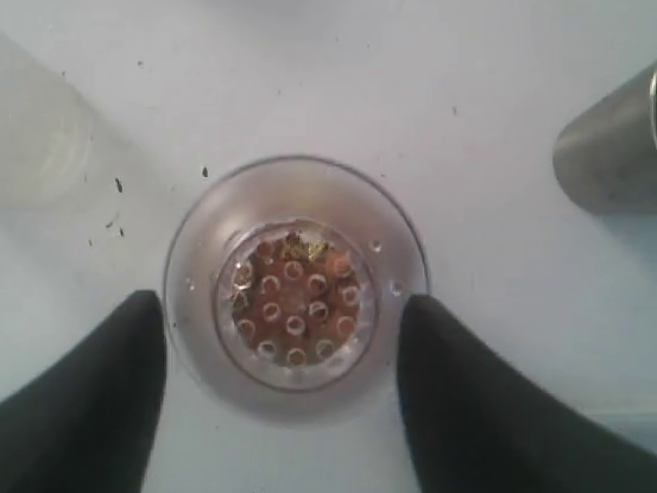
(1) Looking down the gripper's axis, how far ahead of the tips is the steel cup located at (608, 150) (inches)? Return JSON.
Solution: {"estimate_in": 6}
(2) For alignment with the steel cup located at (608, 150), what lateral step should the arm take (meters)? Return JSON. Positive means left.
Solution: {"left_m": -0.15}
